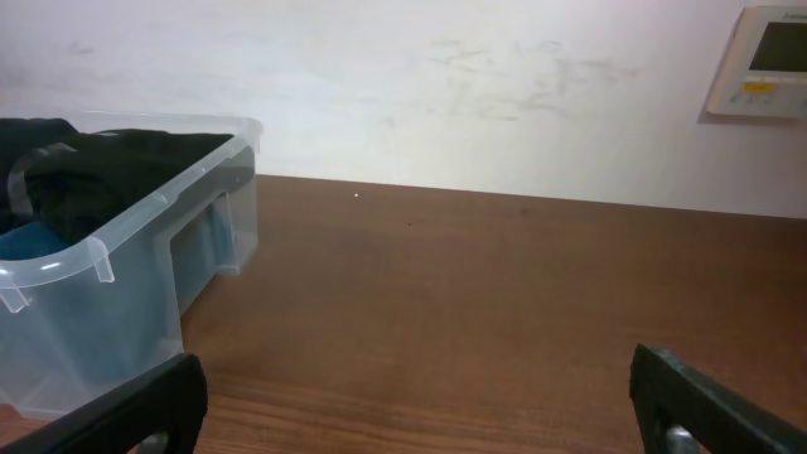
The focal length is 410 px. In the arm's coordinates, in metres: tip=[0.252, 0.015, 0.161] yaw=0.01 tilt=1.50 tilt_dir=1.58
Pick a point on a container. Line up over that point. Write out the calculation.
Container: at (96, 298)
Going straight down, the gripper lands: below the picture
Offset right in the picture ≈ -0.172 m
Offset up in the picture ≈ 0.117 m
Picture right, in the arm's axes = (cos(yaw), sin(yaw)) = (cos(0.01), sin(0.01)) = (1.000, 0.010)
Picture up, in the arm's axes = (-sin(yaw), cos(yaw)) = (-0.010, 1.000)
Move = offset right × picture right + offset up × picture up = -0.172 × (1.000, 0.010) + 0.117 × (-0.010, 1.000) = (-0.173, 0.115) m
New position = tip + move = (0.252, 0.015) + (-0.173, 0.115) = (0.079, 0.130) m
Length of the move = √((-0.173)² + 0.115²) = 0.208 m
Already lined up (within 0.02 m)? 0.208 ≥ 0.02, so no
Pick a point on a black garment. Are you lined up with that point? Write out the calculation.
Black garment: at (85, 183)
Going straight down, the gripper lands: below the picture
Offset right in the picture ≈ -0.198 m
Offset up in the picture ≈ 0.169 m
Picture right, in the arm's axes = (cos(yaw), sin(yaw)) = (cos(0.01), sin(0.01)) = (1.000, 0.010)
Picture up, in the arm's axes = (-sin(yaw), cos(yaw)) = (-0.010, 1.000)
Move = offset right × picture right + offset up × picture up = -0.198 × (1.000, 0.010) + 0.169 × (-0.010, 1.000) = (-0.200, 0.167) m
New position = tip + move = (0.252, 0.015) + (-0.200, 0.167) = (0.052, 0.182) m
Length of the move = √((-0.200)² + 0.167²) = 0.261 m
Lined up (within 0.02 m)? 0.261 ≥ 0.02, so no
